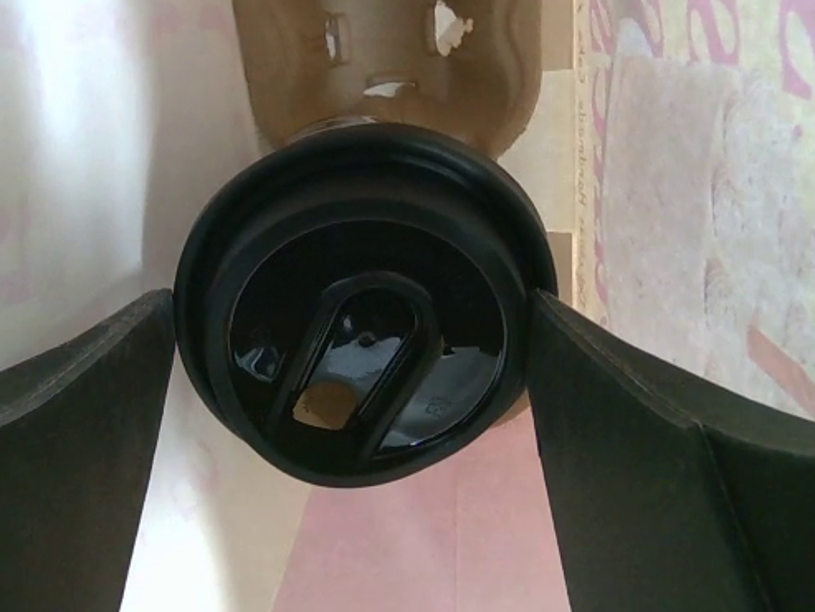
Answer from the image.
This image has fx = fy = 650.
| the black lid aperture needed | 8.2 cm |
